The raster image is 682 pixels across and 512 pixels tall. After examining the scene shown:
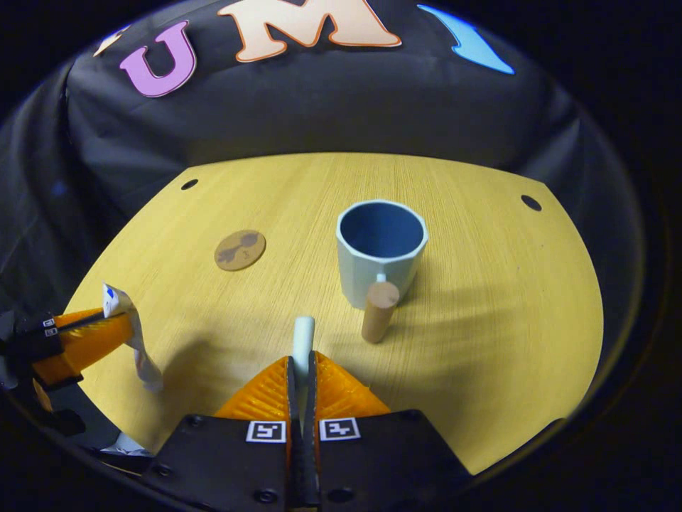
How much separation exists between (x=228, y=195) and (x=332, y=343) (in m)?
0.418

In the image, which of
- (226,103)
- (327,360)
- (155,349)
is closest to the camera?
(327,360)

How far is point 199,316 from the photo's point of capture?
9.62 inches

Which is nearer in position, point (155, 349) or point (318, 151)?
point (155, 349)

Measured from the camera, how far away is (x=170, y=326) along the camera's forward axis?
0.758 feet

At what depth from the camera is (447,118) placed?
389 mm

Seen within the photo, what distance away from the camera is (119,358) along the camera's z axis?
182 millimetres

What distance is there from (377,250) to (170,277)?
319 millimetres

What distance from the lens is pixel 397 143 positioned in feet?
1.577

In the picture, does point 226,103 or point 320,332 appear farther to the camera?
point 226,103

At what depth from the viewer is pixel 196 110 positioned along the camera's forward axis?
372 mm

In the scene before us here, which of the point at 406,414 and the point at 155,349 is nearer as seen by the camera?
the point at 406,414

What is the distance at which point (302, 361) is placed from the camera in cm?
13.0

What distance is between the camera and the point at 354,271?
192 mm

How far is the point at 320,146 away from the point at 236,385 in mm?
586

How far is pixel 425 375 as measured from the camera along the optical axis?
7.48 inches

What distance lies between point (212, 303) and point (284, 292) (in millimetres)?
101

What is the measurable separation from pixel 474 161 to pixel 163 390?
787mm

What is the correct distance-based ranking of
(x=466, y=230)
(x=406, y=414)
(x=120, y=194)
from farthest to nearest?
(x=120, y=194) → (x=466, y=230) → (x=406, y=414)

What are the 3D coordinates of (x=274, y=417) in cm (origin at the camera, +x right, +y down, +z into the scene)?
(-2.4, 7.6, 6.9)

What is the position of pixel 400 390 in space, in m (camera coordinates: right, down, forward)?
(0.065, 0.146, 0.181)

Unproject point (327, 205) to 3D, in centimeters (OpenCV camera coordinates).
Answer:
(-2.2, -10.0, 38.8)

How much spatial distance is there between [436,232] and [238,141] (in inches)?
21.36
